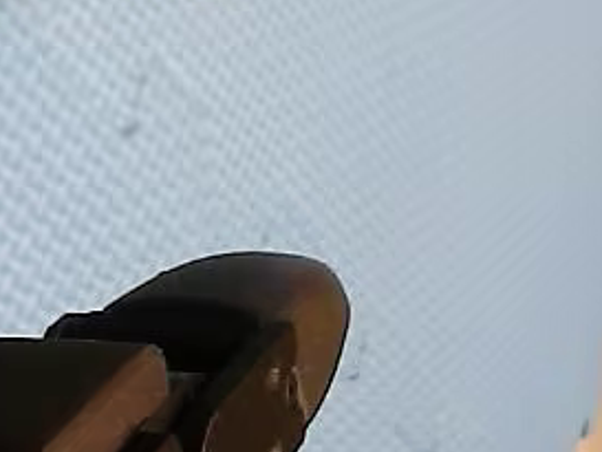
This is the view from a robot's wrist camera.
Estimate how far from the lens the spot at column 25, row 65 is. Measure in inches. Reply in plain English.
The estimated depth of the spot at column 25, row 65 from the camera is 10.3 in.
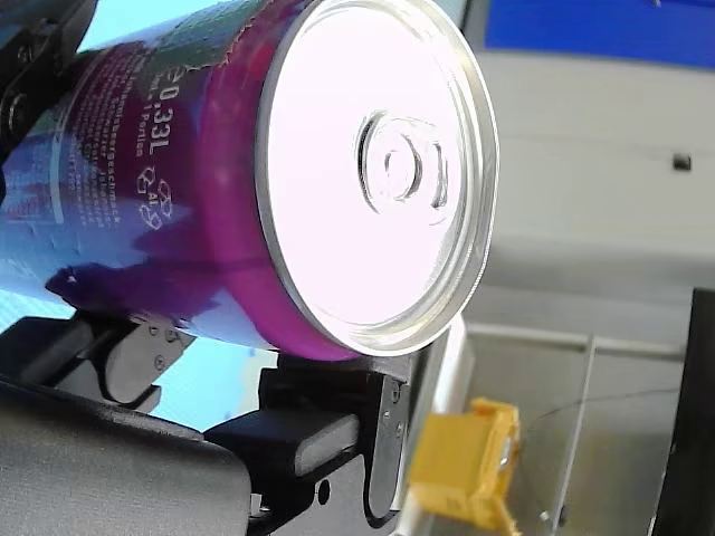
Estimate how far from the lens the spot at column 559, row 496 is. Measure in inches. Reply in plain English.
The estimated depth of the spot at column 559, row 496 from the camera is 50.6 in.
